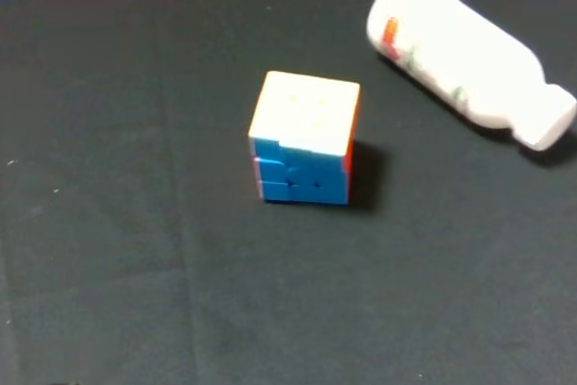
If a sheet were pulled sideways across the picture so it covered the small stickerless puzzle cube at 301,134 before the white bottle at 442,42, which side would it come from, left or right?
left
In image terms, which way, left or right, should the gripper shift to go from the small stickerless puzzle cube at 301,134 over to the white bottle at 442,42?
right
